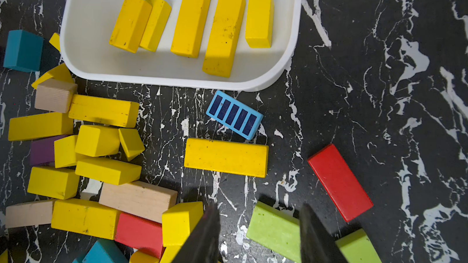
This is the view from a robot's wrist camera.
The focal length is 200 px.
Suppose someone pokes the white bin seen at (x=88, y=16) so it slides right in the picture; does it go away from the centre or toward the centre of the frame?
Toward the centre.
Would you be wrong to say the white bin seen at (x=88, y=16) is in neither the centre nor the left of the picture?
Yes.
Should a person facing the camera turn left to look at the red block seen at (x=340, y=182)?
Yes.
